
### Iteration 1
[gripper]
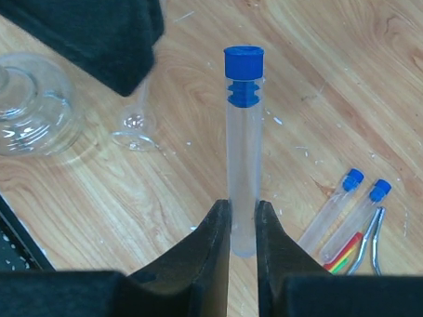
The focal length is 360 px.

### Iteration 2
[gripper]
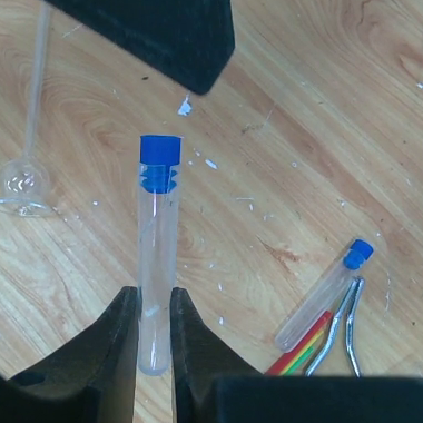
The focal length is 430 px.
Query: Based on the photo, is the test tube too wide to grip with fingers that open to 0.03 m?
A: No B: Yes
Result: A
